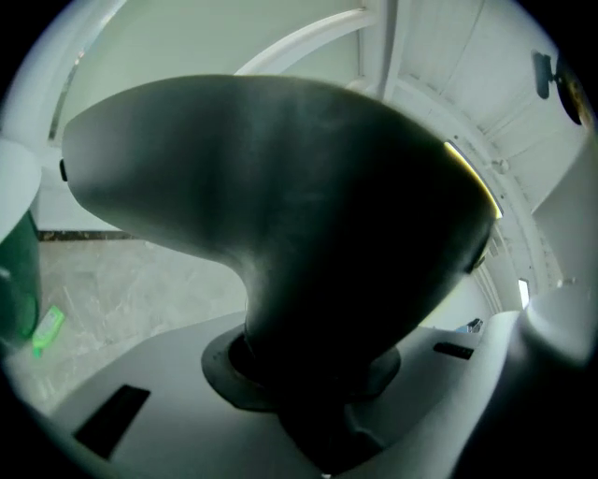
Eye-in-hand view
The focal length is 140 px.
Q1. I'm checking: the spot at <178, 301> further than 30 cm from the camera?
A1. yep

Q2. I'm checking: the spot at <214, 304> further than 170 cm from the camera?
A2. nope

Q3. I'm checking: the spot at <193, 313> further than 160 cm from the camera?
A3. nope

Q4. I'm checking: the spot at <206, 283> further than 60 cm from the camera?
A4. yep

